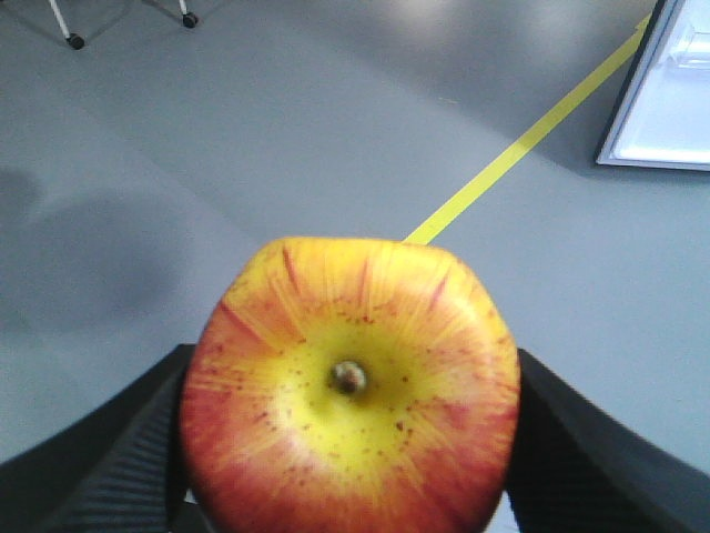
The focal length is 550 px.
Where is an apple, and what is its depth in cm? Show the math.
Pixel: (348, 402)
Endpoints: (184, 385), (518, 385)
Apparent size = 518 - 184 = 334 px
Actual size ≈ 6.2 cm
Distance = focal length × actual size / apparent size = 550 × 6.2 / 334 = 10.2 cm
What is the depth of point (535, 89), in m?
1.847
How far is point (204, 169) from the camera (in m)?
1.669
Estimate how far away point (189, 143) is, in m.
1.745
